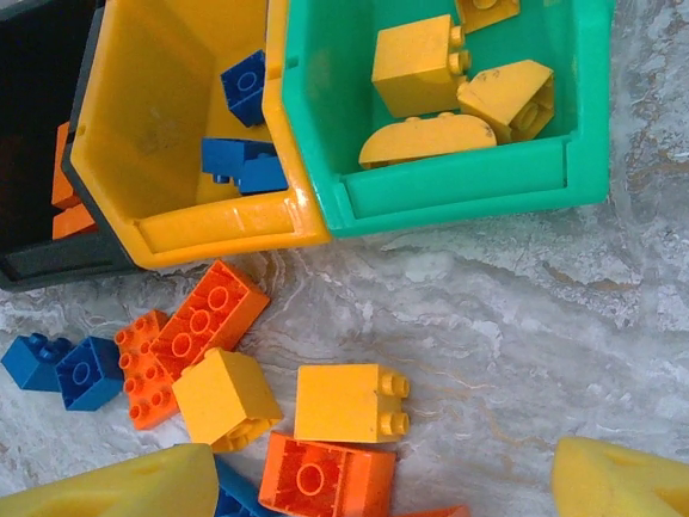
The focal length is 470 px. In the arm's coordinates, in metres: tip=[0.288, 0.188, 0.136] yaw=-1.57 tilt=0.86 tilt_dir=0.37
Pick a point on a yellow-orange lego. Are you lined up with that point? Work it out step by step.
Yellow-orange lego: pixel (349, 402)
Where the gripper would land if lowered straight down: (492, 456)
Offset right in the picture ≈ -0.051 m
Offset up in the picture ≈ 0.022 m
Picture right, in the arm's axes = (cos(yaw), sin(yaw)) = (cos(-1.57), sin(-1.57)) = (0.001, -1.000)
Picture up, in the arm's axes = (-sin(yaw), cos(yaw)) = (1.000, 0.001)
Move = offset right × picture right + offset up × picture up = -0.051 × (0.001, -1.000) + 0.022 × (1.000, 0.001) = (0.022, 0.051) m
Target = tip + move = (0.288, 0.188) + (0.022, 0.051) = (0.310, 0.239) m
Distance to move = √(0.022² + 0.051²) = 0.056 m
Lined up (within 0.02 m)? 0.056 ≥ 0.02, so no
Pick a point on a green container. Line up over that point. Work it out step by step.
Green container: pixel (559, 170)
Where the gripper would land if lowered straight down: (492, 456)
Offset right in the picture ≈ 0.044 m
Offset up in the picture ≈ 0.106 m
Picture right, in the arm's axes = (cos(yaw), sin(yaw)) = (cos(-1.57), sin(-1.57)) = (0.001, -1.000)
Picture up, in the arm's axes = (-sin(yaw), cos(yaw)) = (1.000, 0.001)
Move = offset right × picture right + offset up × picture up = 0.044 × (0.001, -1.000) + 0.106 × (1.000, 0.001) = (0.106, -0.044) m
Target = tip + move = (0.288, 0.188) + (0.106, -0.044) = (0.394, 0.144) m
Distance to move = √(0.106² + (-0.044)²) = 0.115 m
Lined up to begin with (within 0.02 m)? 0.115 ≥ 0.02, so no
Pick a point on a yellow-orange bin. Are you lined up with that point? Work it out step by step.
Yellow-orange bin: pixel (155, 100)
Where the gripper would land if lowered straight down: (492, 456)
Offset right in the picture ≈ -0.167 m
Offset up in the picture ≈ 0.200 m
Picture right, in the arm's axes = (cos(yaw), sin(yaw)) = (cos(-1.57), sin(-1.57)) = (0.001, -1.000)
Picture up, in the arm's axes = (-sin(yaw), cos(yaw)) = (1.000, 0.001)
Move = offset right × picture right + offset up × picture up = -0.167 × (0.001, -1.000) + 0.200 × (1.000, 0.001) = (0.200, 0.167) m
Target = tip + move = (0.288, 0.188) + (0.200, 0.167) = (0.488, 0.355) m
Distance to move = √(0.200² + 0.167²) = 0.261 m
Lined up (within 0.02 m)? 0.261 ≥ 0.02, so no
